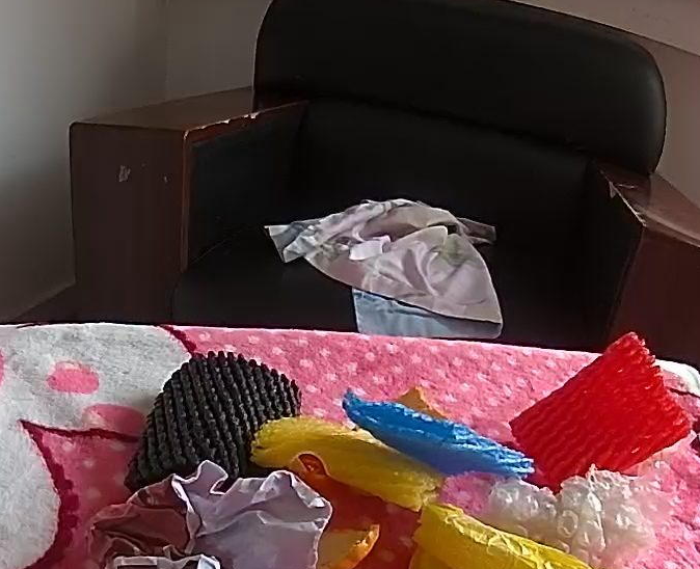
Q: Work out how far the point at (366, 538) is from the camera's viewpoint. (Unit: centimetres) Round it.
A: 23 cm.
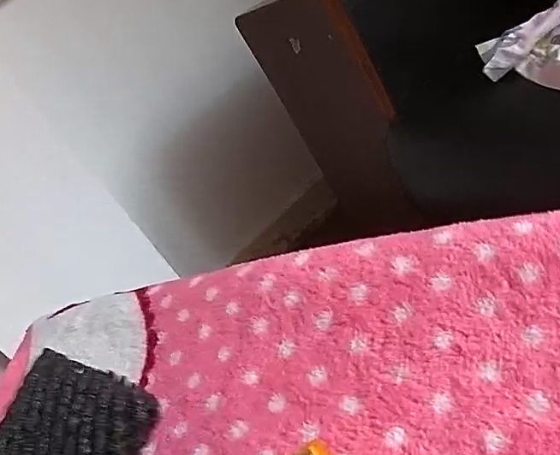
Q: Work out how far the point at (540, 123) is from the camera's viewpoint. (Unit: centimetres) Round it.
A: 49 cm.
